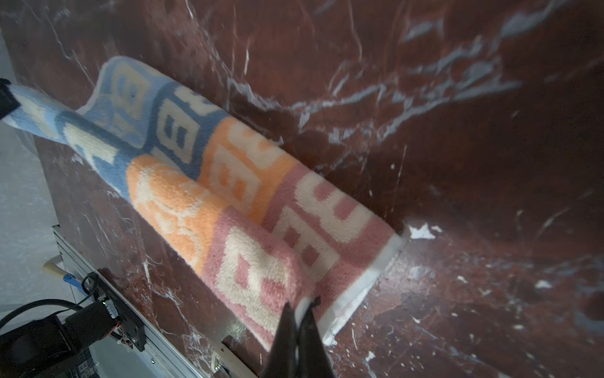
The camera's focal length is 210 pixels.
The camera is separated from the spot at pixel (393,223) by 0.124 m.
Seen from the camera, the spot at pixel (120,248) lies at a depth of 0.352 m.
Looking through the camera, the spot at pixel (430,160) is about 0.107 m away.
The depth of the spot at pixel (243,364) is 0.242 m.
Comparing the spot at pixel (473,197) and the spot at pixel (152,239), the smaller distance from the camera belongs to the spot at pixel (473,197).
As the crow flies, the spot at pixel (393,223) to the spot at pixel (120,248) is 0.421 m.
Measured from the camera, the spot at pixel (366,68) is 0.111 m away.
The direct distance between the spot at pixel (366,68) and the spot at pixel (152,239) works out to 0.307 m.
